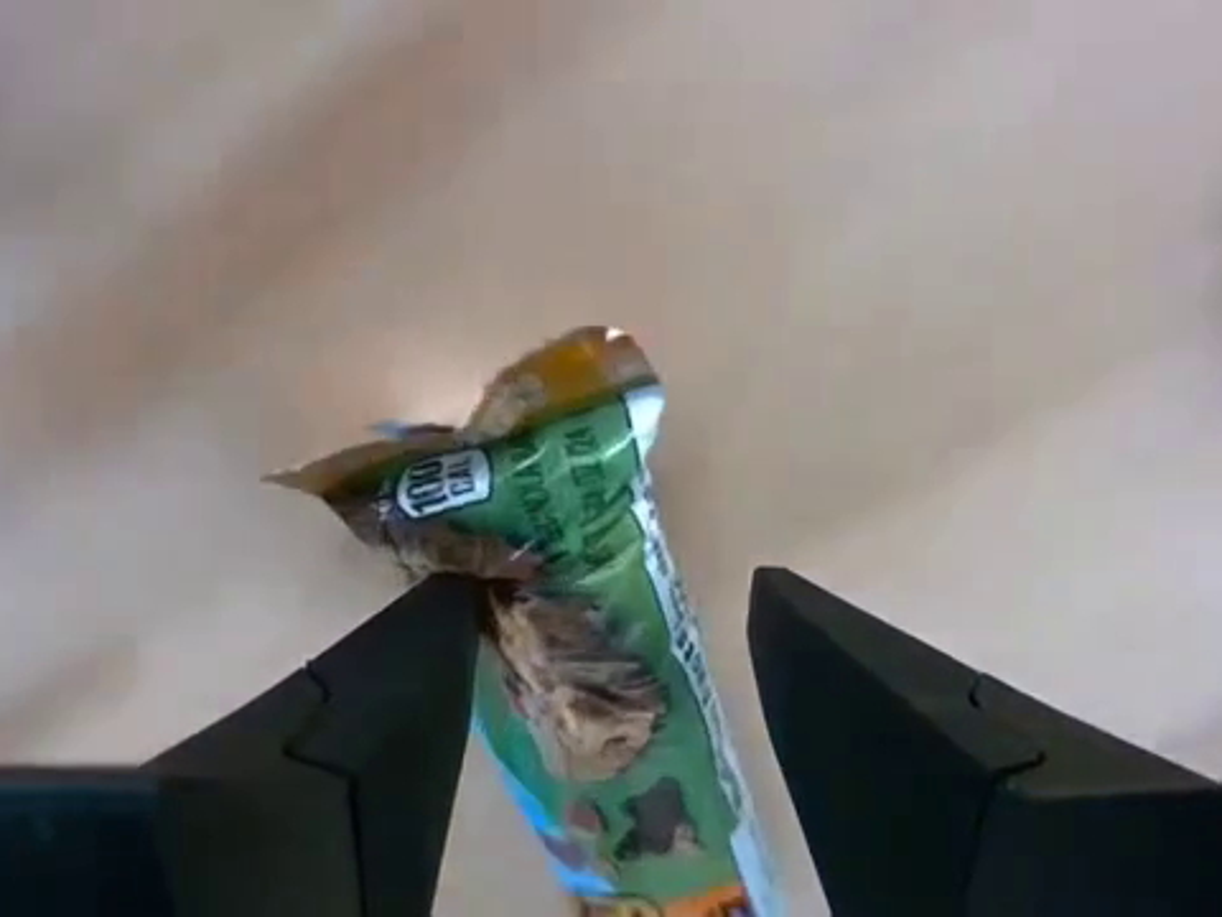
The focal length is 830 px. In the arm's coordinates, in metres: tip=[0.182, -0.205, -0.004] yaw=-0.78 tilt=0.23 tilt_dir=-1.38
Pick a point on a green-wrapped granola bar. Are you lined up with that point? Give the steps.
Green-wrapped granola bar: at (584, 612)
Going straight down, the gripper lands at: (626, 610)
Error right in the picture ~ -0.007 m
Error up in the picture ~ 0.004 m
Picture right, in the arm's axes = (cos(yaw), sin(yaw)) = (cos(-0.78), sin(-0.78)) = (0.711, -0.703)
Picture up, in the arm's axes = (-sin(yaw), cos(yaw)) = (0.703, 0.711)
Move = error right * picture right + error up * picture up = -0.007 * (0.711, -0.703) + 0.004 * (0.703, 0.711) = (-0.002, 0.008) m
Target = tip + move = (0.182, -0.205) + (-0.002, 0.008) = (0.180, -0.197) m
Length of the move = sqrt((-0.002)**2 + 0.008**2) = 0.008 m
Lined up (within 0.02 m)? 0.008 < 0.02, so yes
